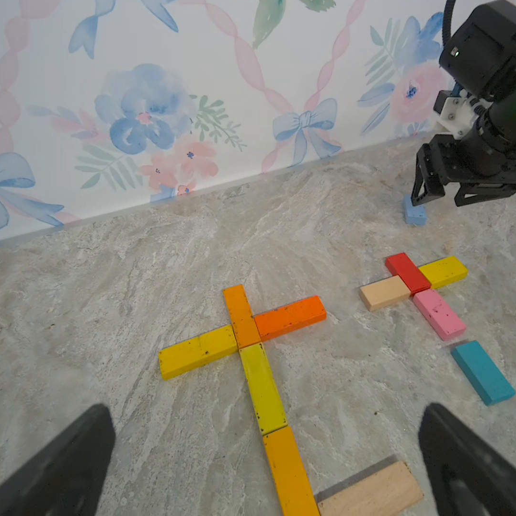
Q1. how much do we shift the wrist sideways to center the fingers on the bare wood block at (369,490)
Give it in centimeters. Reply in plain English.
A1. Laterally, the bare wood block at (369,490) lies away from the gripper tips by 8.8 centimetres to the right.

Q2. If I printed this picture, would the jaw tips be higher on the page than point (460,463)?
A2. Yes.

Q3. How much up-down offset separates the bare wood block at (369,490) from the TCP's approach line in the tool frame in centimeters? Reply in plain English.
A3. In the tool frame, the bare wood block at (369,490)'s up/down displacement from the approach line is 22.7 centimetres down.

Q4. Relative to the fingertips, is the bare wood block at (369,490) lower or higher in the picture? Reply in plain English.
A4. The bare wood block at (369,490) is lower in the picture.

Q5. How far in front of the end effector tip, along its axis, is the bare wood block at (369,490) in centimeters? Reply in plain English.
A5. Only counting the approach direction, the bare wood block at (369,490) is forward of the fingertip plane by 9.2 centimetres.

